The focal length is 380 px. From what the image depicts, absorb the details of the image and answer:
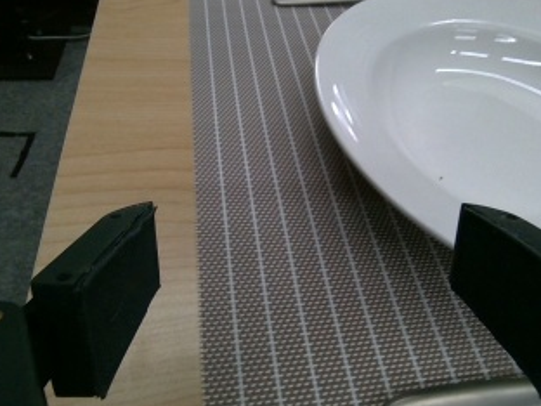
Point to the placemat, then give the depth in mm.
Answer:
[295, 255], 161 mm

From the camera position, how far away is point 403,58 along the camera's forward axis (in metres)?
0.215

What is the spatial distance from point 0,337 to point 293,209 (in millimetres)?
130

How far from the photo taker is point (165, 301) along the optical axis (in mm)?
145

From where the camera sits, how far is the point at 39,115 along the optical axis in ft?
3.682

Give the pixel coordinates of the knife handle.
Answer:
(460, 396)

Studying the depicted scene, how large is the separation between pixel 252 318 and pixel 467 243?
84 mm

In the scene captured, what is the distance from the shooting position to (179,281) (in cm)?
15.0

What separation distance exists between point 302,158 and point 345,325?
0.085 metres

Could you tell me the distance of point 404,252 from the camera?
16.5cm

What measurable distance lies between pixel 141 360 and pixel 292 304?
59 mm

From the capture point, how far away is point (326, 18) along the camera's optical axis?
27.4cm

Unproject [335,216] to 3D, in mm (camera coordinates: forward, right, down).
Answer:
(174, 30, 6)

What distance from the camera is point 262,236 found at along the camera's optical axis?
6.48 inches

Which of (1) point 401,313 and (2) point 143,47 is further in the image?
(2) point 143,47

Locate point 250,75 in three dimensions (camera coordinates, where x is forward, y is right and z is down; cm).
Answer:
(22.9, -1.2, -7.8)

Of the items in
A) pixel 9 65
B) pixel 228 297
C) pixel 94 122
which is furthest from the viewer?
pixel 9 65

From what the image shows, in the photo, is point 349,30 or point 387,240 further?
point 349,30

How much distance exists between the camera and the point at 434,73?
0.224 m

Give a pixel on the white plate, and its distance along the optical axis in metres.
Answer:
(493, 106), 0.216 metres
